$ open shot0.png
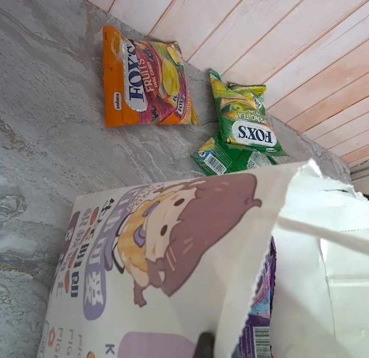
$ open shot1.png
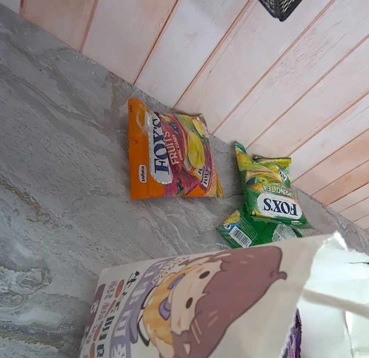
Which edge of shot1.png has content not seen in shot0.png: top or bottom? top
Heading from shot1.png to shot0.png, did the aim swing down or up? down
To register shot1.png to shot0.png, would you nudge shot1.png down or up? up
